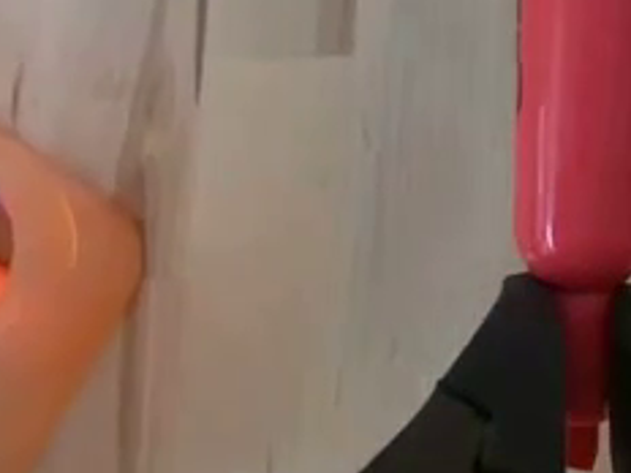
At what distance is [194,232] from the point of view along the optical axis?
0.257 meters

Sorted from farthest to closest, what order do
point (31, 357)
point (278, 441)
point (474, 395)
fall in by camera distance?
point (278, 441) > point (31, 357) > point (474, 395)

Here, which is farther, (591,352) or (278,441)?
(278,441)

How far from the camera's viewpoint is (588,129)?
9.4 centimetres

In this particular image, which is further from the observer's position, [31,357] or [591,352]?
[31,357]

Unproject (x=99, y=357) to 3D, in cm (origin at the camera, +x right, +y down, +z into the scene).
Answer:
(-5.7, 3.3, 26.5)

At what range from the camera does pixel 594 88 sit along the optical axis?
0.093 metres

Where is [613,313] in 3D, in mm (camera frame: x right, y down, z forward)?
(33, 9, 94)

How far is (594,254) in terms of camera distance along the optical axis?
3.77 inches

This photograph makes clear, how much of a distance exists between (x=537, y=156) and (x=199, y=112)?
0.171 metres

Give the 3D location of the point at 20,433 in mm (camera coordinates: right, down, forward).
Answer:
(-71, 49, 245)

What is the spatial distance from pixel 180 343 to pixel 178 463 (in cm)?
3.2

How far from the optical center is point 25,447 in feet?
0.835

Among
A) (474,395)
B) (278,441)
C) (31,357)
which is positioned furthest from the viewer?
(278,441)

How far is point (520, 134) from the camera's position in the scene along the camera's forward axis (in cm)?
10.1

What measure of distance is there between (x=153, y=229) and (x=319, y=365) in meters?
0.060

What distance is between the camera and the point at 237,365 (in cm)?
25.1

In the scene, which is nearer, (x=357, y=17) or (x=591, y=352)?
(x=591, y=352)

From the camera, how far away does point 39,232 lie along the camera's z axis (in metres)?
0.207

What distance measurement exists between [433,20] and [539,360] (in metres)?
0.172

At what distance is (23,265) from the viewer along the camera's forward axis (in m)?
0.203
